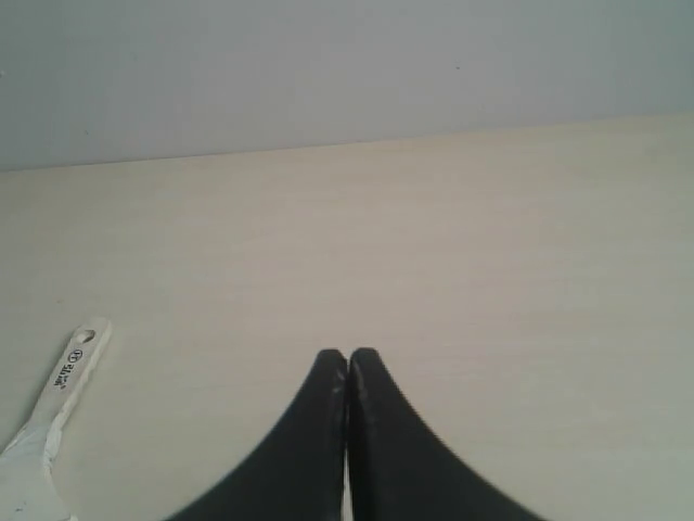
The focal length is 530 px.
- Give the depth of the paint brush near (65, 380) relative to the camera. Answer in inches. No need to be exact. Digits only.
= 15
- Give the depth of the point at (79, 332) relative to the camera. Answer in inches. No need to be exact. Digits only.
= 16
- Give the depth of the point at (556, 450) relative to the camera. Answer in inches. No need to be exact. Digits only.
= 12
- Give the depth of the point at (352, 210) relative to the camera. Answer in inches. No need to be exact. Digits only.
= 21
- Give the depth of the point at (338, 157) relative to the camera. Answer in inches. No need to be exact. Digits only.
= 25
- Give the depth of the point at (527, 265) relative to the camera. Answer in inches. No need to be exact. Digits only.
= 17
